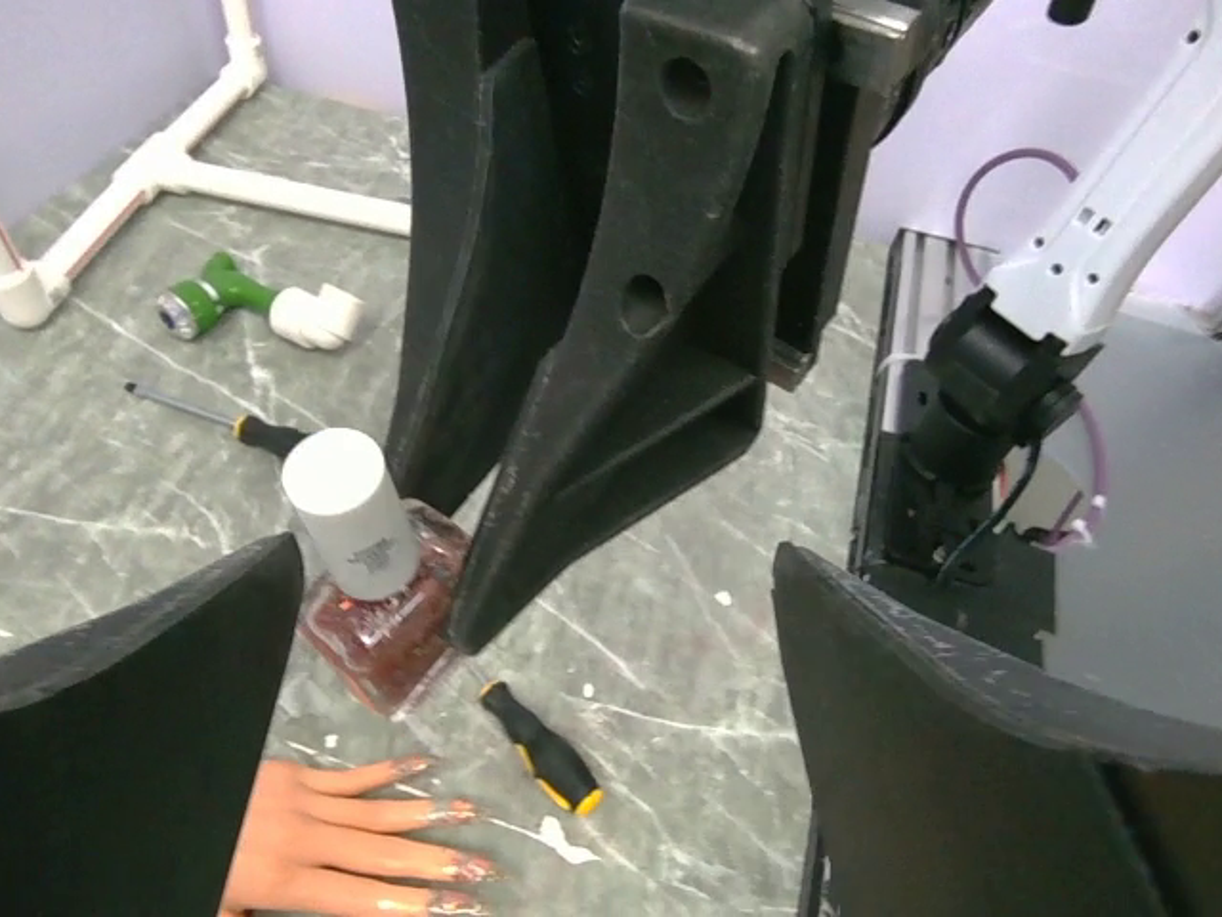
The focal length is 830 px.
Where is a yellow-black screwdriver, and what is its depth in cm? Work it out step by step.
Pixel: (558, 768)
Endpoints: (492, 683), (591, 811)
Size in pixels = √((591 − 492)² + (811 − 683)²) = 162 px
True size ≈ 8.5 cm
Distance = focal length × true size ÷ size in pixels = 830 × 8.5 ÷ 162 = 43.5 cm
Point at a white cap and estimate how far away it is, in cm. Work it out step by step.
Pixel: (338, 488)
Endpoints: (310, 535), (395, 492)
Size in pixels = √((395 − 310)² + (535 − 492)²) = 95 px
True size ≈ 1.4 cm
Distance = focal length × true size ÷ size in pixels = 830 × 1.4 ÷ 95 = 12.2 cm
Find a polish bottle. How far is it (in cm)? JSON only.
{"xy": [390, 545], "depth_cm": 13.6}
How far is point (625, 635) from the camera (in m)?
0.494
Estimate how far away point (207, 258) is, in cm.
67.3
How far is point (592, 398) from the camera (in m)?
0.137
